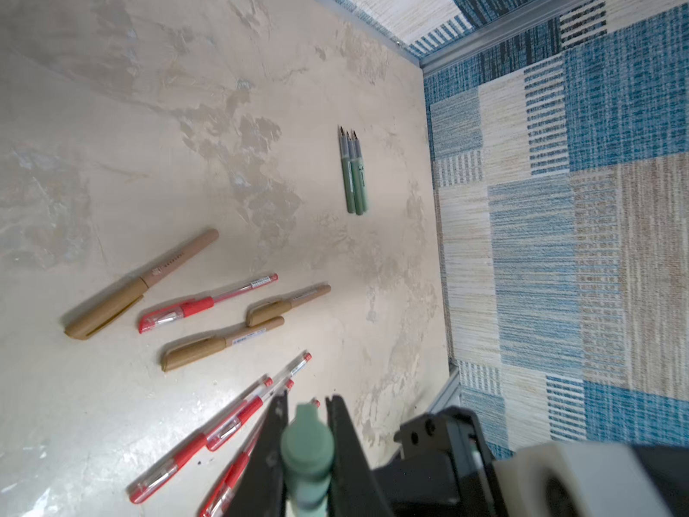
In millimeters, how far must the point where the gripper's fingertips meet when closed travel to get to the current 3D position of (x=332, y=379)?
346

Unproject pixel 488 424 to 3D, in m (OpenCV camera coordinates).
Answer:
(0.363, 0.397, 0.813)

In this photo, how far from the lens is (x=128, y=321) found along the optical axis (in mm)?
220

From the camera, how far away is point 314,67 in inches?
15.92

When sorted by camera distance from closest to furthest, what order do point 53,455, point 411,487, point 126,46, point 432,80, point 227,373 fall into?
point 411,487 → point 53,455 → point 126,46 → point 227,373 → point 432,80

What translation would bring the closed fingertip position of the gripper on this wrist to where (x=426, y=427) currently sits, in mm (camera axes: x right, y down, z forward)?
(58, 41, 80)

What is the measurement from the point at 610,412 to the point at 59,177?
0.935 metres

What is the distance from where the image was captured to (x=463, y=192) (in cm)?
75.0

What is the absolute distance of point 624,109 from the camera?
1.886ft

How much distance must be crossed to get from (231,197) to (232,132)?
68 mm

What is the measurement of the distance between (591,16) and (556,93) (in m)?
0.118

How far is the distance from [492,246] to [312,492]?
0.761m

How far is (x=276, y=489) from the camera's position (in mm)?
60

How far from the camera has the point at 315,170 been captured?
1.315 feet

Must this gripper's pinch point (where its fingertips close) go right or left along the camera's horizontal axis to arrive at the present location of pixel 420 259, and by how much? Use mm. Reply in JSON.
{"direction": "right", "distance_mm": 172}

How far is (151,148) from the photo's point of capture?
0.234 m

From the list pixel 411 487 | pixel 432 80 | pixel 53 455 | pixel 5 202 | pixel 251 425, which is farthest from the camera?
pixel 432 80

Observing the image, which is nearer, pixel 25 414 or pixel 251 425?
pixel 25 414

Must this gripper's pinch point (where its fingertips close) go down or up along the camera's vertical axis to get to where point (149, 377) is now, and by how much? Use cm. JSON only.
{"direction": "down", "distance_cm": 4.8}

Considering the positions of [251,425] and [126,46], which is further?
[251,425]

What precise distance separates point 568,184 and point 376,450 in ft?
1.976

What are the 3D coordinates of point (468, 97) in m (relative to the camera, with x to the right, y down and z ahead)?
(0.283, -0.355, 0.710)

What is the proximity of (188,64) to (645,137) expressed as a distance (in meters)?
0.732

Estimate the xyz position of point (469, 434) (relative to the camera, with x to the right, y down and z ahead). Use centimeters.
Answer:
(6.5, 8.9, 16.9)

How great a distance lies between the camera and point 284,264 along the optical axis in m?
0.354

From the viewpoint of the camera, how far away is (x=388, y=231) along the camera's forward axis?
0.558 metres
